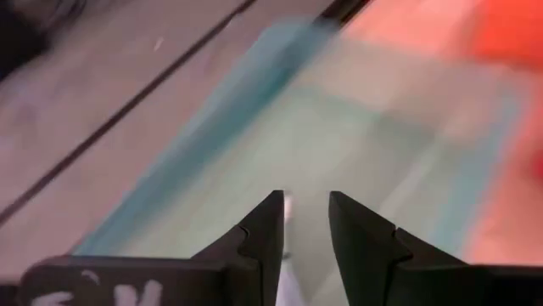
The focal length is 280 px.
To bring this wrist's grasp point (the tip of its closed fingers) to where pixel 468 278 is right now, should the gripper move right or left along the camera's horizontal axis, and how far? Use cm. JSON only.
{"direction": "right", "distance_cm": 1.7}

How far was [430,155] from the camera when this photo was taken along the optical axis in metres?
0.231

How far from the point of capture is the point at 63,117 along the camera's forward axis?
1.405 metres

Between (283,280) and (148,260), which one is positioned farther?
(283,280)

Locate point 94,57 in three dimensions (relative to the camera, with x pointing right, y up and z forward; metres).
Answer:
(-1.061, 0.582, 1.609)

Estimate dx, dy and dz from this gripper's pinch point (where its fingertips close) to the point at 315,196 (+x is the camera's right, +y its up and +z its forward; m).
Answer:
(0.025, -0.015, 0.122)

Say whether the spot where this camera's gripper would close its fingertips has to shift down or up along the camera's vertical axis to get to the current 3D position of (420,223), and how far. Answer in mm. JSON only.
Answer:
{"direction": "down", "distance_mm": 32}

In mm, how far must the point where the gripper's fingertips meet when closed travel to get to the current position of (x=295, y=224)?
119

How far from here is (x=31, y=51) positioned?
177.9 cm

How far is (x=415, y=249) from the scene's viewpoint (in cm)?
6.2

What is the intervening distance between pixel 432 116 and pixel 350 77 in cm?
8.7

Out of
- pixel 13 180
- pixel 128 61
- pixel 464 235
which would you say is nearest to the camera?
pixel 464 235

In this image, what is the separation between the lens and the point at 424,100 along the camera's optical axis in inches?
10.14

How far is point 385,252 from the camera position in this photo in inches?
2.41

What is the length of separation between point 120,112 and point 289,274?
4.617 ft

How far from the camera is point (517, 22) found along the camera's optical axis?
212mm

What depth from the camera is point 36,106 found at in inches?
58.42

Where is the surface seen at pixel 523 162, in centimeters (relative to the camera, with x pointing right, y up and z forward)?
(19.7, -0.5, 21.5)

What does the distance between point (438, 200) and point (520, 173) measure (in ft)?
0.218

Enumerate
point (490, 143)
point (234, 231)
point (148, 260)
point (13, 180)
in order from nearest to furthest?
point (148, 260), point (234, 231), point (490, 143), point (13, 180)

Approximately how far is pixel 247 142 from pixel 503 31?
234 mm

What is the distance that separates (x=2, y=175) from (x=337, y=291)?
5.632 feet

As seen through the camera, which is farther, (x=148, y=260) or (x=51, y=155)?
(x=51, y=155)

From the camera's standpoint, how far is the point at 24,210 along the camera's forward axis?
45.96 inches

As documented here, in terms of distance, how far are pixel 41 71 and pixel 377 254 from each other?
86.16 inches

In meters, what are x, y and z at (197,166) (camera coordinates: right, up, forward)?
(-0.069, -0.009, 0.248)
